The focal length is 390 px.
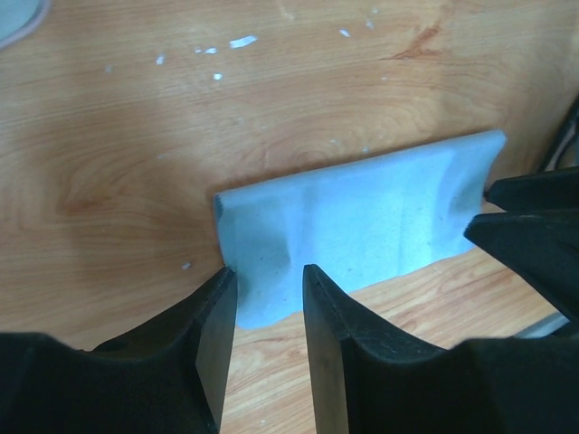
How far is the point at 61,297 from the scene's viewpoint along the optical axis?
0.123 metres

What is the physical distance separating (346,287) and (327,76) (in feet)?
0.308

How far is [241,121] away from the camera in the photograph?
131mm

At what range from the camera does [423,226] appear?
0.629 feet

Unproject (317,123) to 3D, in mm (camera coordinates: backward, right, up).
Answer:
(-146, 10, 35)

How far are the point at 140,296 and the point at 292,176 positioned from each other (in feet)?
0.231

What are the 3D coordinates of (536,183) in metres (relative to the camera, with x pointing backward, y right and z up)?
(-0.191, 0.117, 0.016)

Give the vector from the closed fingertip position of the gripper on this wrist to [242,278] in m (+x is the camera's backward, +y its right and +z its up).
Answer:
(-0.004, -0.009, -0.004)

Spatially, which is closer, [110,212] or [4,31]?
[4,31]

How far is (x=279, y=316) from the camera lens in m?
0.170

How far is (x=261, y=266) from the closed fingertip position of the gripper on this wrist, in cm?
0.6

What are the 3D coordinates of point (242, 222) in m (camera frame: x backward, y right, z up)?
(-0.142, -0.017, -0.002)

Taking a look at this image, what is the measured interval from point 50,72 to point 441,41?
5.55 inches

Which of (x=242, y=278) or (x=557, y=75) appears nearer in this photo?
(x=242, y=278)

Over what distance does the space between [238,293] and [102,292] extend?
5.0 centimetres

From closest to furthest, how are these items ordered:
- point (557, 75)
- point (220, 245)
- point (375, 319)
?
1. point (375, 319)
2. point (220, 245)
3. point (557, 75)

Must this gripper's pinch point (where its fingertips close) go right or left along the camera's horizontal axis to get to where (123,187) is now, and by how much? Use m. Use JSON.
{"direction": "left", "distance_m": 0.043}

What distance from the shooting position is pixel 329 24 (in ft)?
0.440

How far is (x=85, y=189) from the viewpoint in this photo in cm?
11.5

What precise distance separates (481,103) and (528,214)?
55mm

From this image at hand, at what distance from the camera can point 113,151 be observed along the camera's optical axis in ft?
0.377

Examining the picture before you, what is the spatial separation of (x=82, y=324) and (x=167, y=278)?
1.27 inches

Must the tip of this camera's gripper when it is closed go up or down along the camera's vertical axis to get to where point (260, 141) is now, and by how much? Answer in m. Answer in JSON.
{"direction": "up", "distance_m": 0.046}

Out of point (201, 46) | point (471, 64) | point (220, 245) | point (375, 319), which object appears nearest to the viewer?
point (375, 319)

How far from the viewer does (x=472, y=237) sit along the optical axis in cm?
18.4

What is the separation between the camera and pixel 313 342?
110mm

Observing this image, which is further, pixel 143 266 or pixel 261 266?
pixel 261 266
